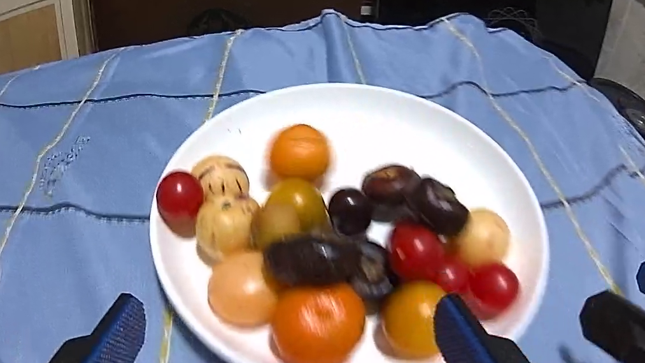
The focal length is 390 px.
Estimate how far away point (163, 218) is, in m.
0.227
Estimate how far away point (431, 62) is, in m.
0.425
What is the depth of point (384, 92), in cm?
32.1
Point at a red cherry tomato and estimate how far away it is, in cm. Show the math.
Position in the image: (416, 250)
Endpoints: (417, 224), (417, 280)
Apparent span = 280 - 224 = 56 px
True span ≈ 2.9 cm
Depth = focal length · true span / apparent span = 390 · 2.9 / 56 = 20.2 cm
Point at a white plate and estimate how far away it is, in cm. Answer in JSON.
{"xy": [374, 129], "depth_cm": 31.9}
